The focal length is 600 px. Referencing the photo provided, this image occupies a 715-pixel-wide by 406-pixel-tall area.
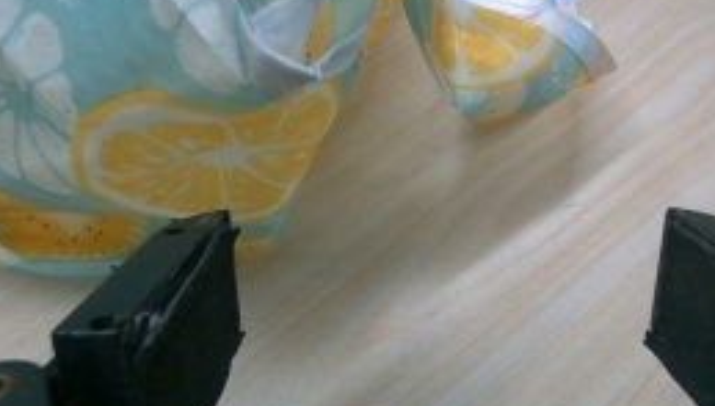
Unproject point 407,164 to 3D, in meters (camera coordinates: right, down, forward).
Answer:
(0.015, -0.011, 0.176)

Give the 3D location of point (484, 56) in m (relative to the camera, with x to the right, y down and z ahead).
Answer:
(0.031, -0.035, 0.143)

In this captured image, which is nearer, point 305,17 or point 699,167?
point 305,17

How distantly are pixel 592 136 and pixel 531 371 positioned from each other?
0.078 metres

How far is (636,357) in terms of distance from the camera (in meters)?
0.143

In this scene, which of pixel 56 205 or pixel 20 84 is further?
pixel 56 205

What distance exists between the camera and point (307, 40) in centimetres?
10.7

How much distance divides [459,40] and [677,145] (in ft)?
0.278

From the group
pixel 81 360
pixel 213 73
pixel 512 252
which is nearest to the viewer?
pixel 81 360

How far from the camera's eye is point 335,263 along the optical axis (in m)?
0.159

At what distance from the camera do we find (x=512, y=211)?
0.544ft

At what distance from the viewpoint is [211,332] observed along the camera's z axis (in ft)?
0.287

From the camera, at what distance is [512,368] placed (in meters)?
0.143

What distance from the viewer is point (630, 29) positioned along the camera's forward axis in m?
0.205

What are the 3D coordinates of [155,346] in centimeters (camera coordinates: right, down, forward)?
(-2.3, 1.7, 7.1)

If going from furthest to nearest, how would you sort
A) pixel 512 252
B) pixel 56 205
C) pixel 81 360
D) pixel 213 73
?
pixel 512 252, pixel 56 205, pixel 213 73, pixel 81 360

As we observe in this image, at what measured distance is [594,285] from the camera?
0.153 m

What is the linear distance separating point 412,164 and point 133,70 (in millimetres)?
93

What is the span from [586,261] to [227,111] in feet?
0.341

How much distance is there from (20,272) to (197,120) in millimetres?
87

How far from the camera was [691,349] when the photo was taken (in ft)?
0.279

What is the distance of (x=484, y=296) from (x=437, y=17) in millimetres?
70

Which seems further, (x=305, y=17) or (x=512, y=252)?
(x=512, y=252)
